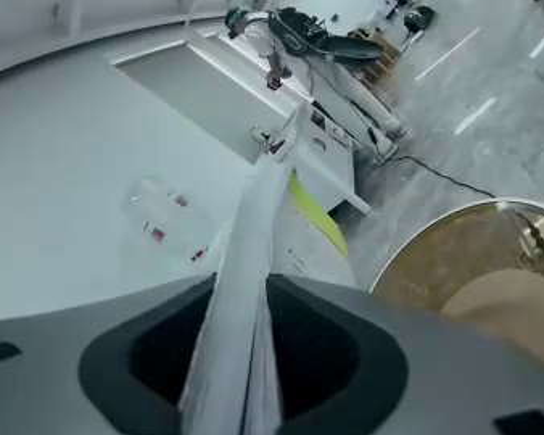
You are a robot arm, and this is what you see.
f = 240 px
Query: Measure the straight-line distance from the surface at (x=208, y=115) to the surface at (x=197, y=23). Use m. Tell me briefly.
Result: Close to 2.19 m.
Query: Measure the straight-line distance from the surface at (x=110, y=74) to the surface at (x=115, y=194). Use m. Tell me briefly.
Result: Close to 1.21 m.
Query: Measure the straight-line distance from the surface at (x=427, y=8) to the surface at (x=358, y=184). Use m. Tell me briefly.
Result: Close to 2.81 m.
Query: How far from the camera would you say the surface at (x=208, y=115) is, in m? Tell me briefly.
Result: The depth is 2.24 m.
Query: What's the range from the camera to the surface at (x=181, y=140), in m? Tell me briefly.
Result: 1.70 m, roughly.
